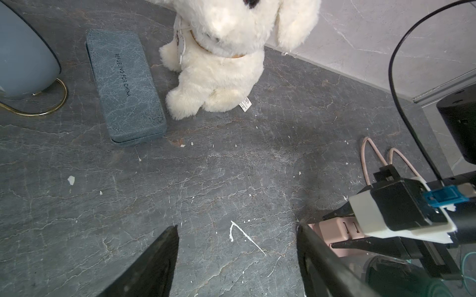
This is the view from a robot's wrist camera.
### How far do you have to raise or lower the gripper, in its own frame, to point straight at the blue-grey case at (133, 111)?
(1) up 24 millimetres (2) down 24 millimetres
1

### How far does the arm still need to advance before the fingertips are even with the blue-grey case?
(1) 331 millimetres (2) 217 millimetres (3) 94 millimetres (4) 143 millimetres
4

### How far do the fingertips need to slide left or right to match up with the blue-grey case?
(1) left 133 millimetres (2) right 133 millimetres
1

